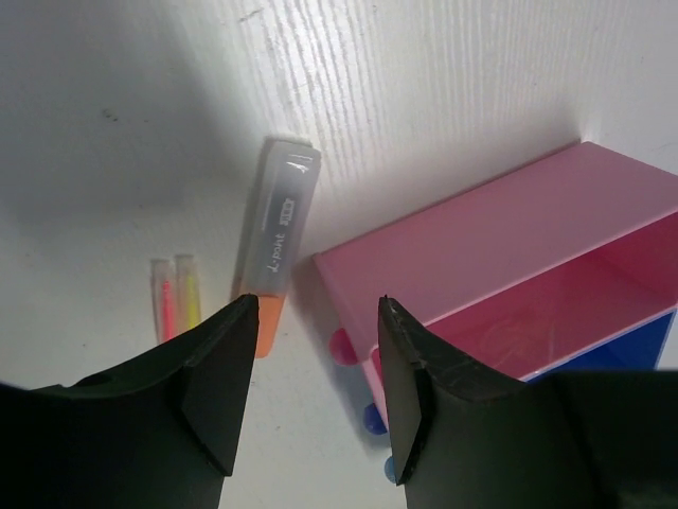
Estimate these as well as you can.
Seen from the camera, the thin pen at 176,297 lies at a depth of 20.6 cm.
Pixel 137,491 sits 6.6 cm from the camera.
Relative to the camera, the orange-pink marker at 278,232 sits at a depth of 20.2 cm.
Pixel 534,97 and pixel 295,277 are 15.1 cm apart.
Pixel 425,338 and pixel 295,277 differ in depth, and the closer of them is pixel 425,338.
